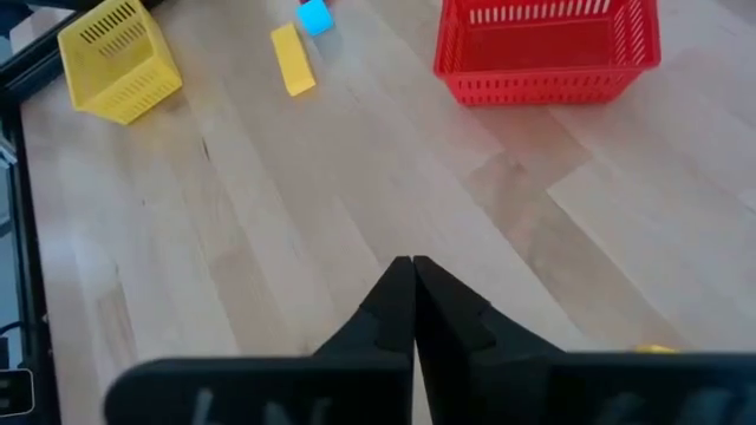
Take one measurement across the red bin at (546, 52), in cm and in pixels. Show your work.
True size ≈ 15.2 cm
Edge pixels: (435, 53), (660, 53)
Size in pixels = 660 − 435 = 225 px
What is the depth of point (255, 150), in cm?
39.2
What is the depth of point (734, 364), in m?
0.04
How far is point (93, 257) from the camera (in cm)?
40.5
